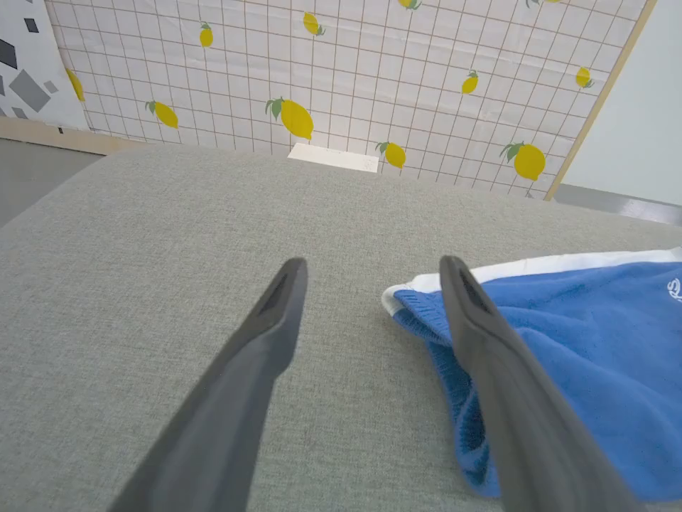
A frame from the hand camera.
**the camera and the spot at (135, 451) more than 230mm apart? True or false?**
false

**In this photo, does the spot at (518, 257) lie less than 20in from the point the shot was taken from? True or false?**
true

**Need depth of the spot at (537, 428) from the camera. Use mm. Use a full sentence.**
The range from the camera to the spot at (537, 428) is 57mm.

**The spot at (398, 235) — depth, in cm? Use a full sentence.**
The z-distance from the camera to the spot at (398, 235) is 29.3cm.

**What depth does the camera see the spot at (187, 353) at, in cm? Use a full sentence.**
Relative to the camera, the spot at (187, 353) sits at a depth of 20.1cm.

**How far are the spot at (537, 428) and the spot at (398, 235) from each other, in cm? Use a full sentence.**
distance from the spot at (537, 428) to the spot at (398, 235) is roughly 24.1cm

